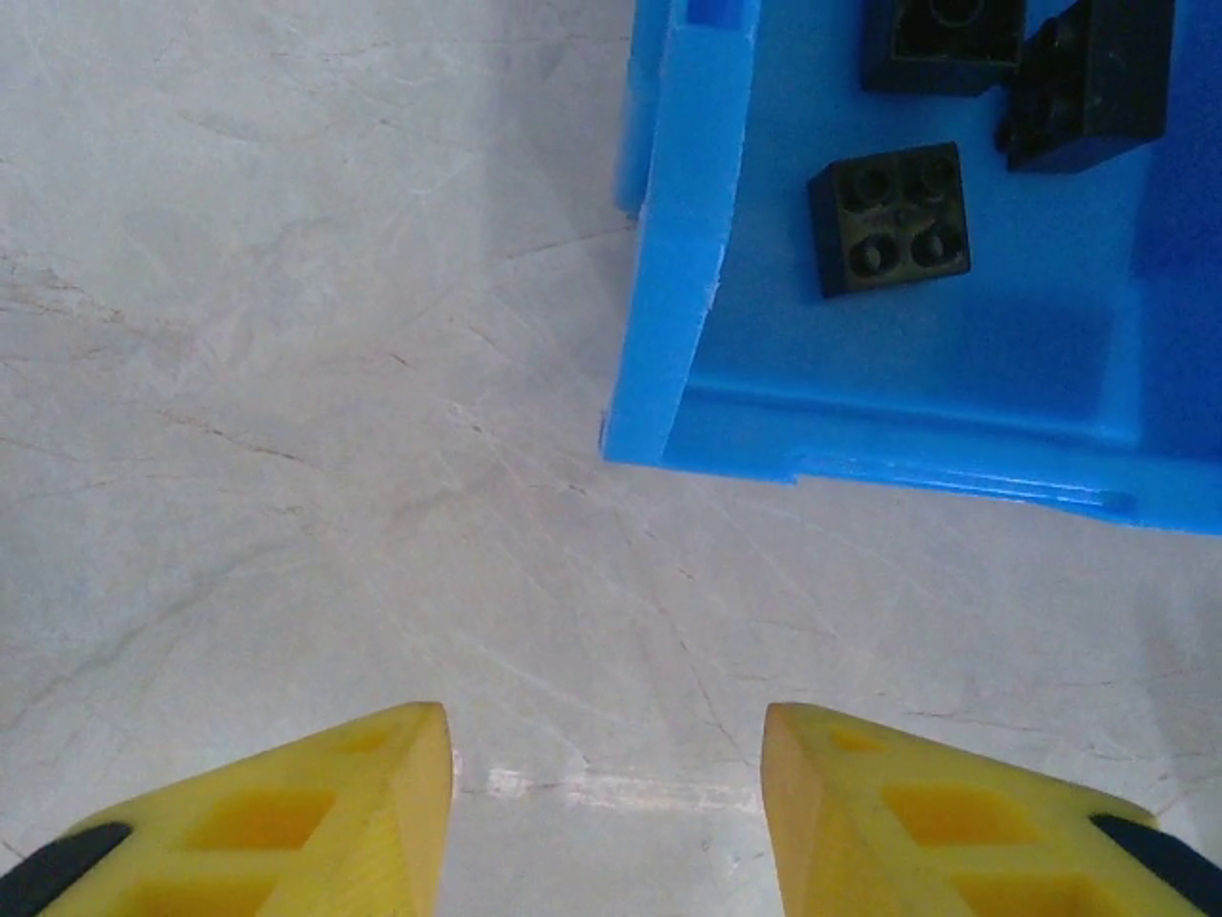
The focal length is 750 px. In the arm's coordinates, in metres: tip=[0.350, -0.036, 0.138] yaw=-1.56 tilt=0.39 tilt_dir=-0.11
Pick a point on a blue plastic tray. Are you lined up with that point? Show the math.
Blue plastic tray: at (688, 230)
Going straight down, the gripper lands at: (582, 560)
Offset right in the picture ≈ 0.011 m
Offset up in the picture ≈ 0.065 m
Picture right, in the arm's axes = (cos(yaw), sin(yaw)) = (cos(-1.56), sin(-1.56)) = (0.011, -1.000)
Picture up, in the arm's axes = (-sin(yaw), cos(yaw)) = (1.000, 0.011)
Move = offset right · picture right + offset up · picture up = 0.011 · (0.011, -1.000) + 0.065 · (1.000, 0.011) = (0.065, -0.010) m
New position = tip + move = (0.350, -0.036) + (0.065, -0.010) = (0.415, -0.046) m
Length of the move = √(0.065² + (-0.010)²) = 0.066 m
Lined up (within 0.02 m)? 0.066 ≥ 0.02, so no
